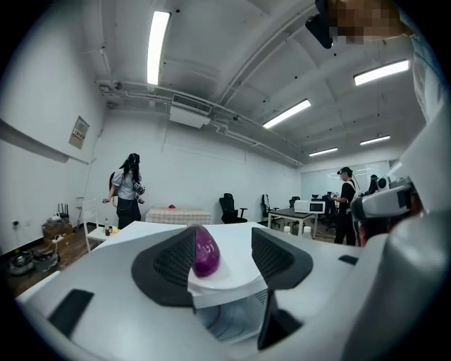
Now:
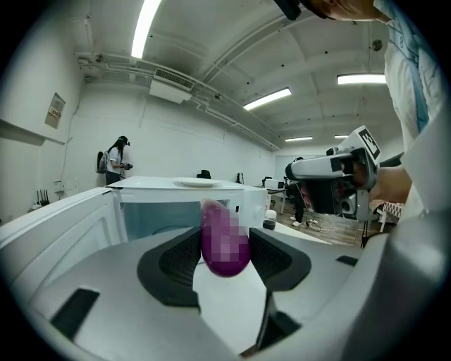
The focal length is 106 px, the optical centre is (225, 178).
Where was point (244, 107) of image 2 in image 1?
[264, 126]
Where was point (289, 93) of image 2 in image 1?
[307, 105]
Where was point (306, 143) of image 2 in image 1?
[331, 155]
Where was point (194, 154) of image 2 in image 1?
[216, 177]
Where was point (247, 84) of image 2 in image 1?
[264, 102]
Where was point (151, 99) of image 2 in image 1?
[172, 124]
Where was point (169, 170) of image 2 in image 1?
[191, 194]
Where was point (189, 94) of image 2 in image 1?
[207, 118]
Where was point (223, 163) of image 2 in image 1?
[246, 186]
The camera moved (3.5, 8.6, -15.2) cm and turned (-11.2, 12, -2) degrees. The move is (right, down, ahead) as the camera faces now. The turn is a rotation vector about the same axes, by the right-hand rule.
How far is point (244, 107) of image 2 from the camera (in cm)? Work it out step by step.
Match in image 1: (264, 126)
Lens distortion: too large to triangulate
Depth ≈ 251.7 cm
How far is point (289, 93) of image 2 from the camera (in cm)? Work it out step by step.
Match in image 1: (307, 105)
Lens distortion: too large to triangulate
Depth ≈ 167.4 cm
